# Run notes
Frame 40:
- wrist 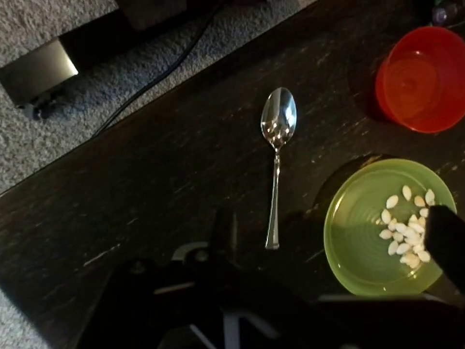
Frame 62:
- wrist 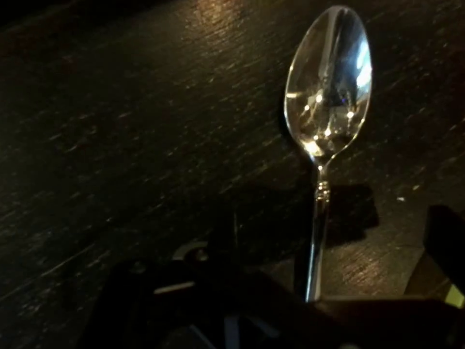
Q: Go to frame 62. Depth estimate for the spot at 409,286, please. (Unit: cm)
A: That's 18.1 cm.
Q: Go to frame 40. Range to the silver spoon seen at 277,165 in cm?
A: Its depth is about 43.3 cm.
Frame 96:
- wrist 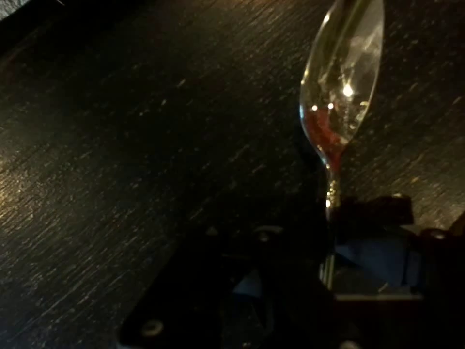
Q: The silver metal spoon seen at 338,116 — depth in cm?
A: Close to 15.6 cm.
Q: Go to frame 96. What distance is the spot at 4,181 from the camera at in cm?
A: Roughly 17.5 cm.
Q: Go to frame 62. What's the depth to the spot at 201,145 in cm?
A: The spot at 201,145 sits about 17.2 cm away.
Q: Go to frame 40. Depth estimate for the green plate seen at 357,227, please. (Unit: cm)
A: 45.0 cm, roughly.
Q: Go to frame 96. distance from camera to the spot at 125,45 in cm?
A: I'd estimate 16.6 cm.
